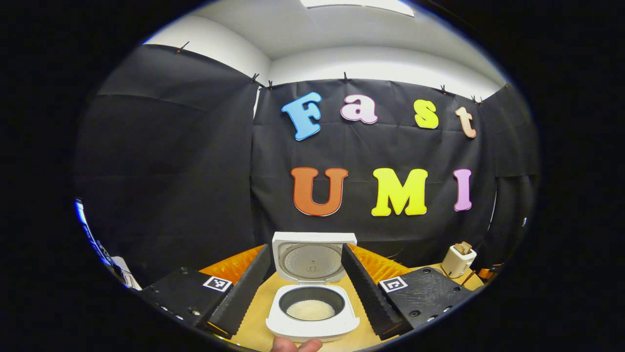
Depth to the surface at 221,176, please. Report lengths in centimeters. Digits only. 72.0
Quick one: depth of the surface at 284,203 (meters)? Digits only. 0.870
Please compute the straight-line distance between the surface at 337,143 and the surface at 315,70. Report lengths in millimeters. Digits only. 997
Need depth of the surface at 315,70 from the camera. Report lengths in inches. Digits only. 45.5
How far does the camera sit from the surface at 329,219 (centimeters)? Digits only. 81.8
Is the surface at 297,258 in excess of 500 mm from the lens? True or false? false
